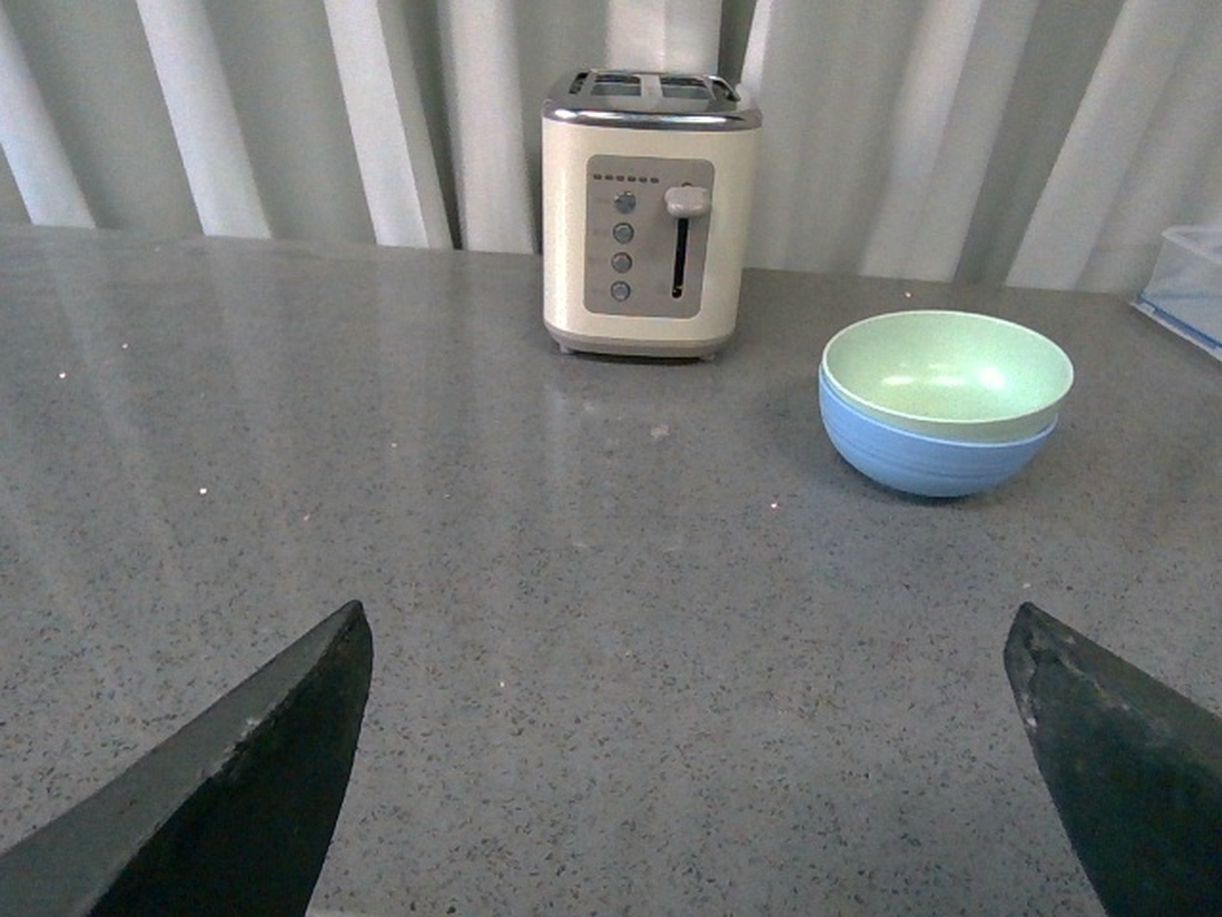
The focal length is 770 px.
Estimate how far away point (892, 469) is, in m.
0.426
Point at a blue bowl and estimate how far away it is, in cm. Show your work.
Position in the image: (930, 455)
Edge pixels: (823, 423), (1023, 464)
Size in pixels = sqrt((1023 - 823)^2 + (464 - 423)^2) = 204 px
True size ≈ 10.9 cm
Distance from the camera = focal length * true size / size in pixels = 770 * 10.9 / 204 = 41.1 cm
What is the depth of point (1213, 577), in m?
0.396
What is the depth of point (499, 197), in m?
0.773
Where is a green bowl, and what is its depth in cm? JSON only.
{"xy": [948, 373], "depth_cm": 50.3}
